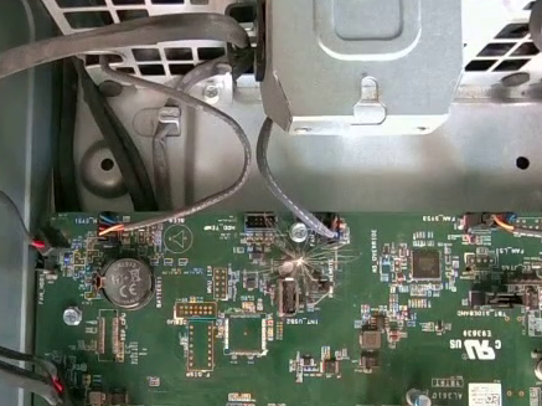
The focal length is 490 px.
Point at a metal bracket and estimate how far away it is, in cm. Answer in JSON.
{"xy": [365, 44], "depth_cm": 12.3}
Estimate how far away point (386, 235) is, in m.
0.20
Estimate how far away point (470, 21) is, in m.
0.17
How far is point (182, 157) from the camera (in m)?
0.22
